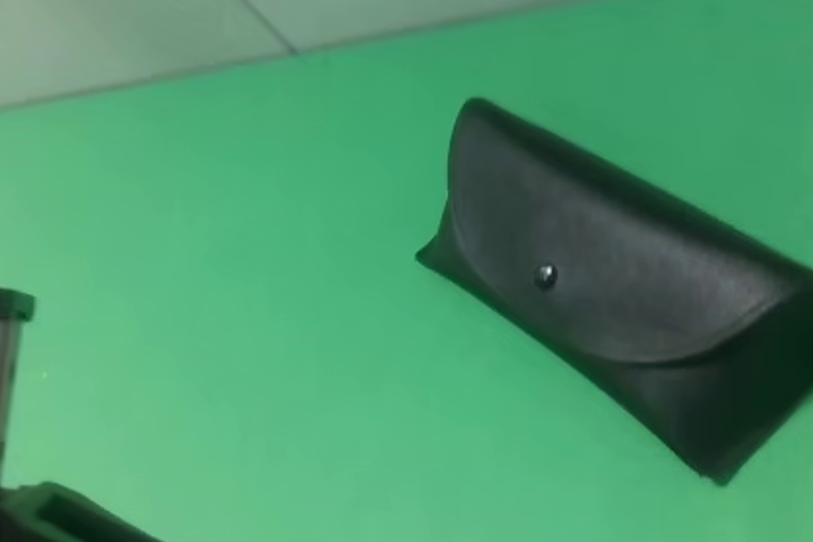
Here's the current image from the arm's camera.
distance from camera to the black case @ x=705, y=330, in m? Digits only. 0.371
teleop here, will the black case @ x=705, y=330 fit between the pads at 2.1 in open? No.
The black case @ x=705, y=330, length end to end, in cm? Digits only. 14.3
